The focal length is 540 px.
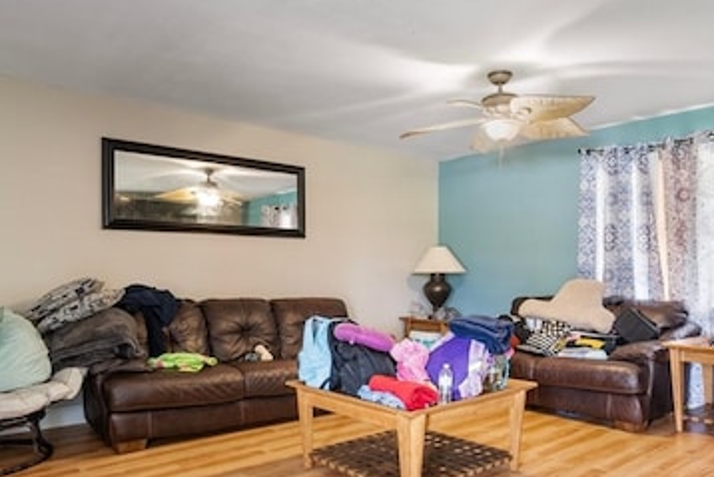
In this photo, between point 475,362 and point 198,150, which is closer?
point 475,362

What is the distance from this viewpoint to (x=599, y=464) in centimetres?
279

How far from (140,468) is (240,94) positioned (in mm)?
2519

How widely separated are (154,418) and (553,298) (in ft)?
10.8

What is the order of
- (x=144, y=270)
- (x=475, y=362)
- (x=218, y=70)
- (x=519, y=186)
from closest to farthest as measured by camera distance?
(x=475, y=362), (x=218, y=70), (x=144, y=270), (x=519, y=186)

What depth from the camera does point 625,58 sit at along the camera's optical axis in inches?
126

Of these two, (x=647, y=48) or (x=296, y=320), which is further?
(x=296, y=320)

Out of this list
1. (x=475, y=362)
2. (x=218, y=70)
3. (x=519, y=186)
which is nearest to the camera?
(x=475, y=362)

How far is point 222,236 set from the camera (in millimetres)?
4626

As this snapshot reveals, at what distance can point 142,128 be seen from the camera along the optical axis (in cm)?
428

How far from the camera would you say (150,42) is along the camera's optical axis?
3.18m

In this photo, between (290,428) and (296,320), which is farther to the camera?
(296,320)

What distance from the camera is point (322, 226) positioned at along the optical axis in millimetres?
5215

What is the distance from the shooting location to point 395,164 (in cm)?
583

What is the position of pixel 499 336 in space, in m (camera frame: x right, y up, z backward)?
(0.73, -0.50, -2.67)

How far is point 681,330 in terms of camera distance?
149 inches

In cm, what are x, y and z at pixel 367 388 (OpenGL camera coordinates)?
(6, -73, -257)

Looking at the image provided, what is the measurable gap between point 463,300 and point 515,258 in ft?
2.65

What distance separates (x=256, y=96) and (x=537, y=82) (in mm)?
1955

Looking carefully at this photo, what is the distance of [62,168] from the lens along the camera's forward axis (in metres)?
3.96

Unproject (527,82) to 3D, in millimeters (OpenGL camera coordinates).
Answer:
(1136, 1005, -3582)

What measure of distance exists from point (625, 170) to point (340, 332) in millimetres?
3067

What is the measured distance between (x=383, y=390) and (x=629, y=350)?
2.08 meters
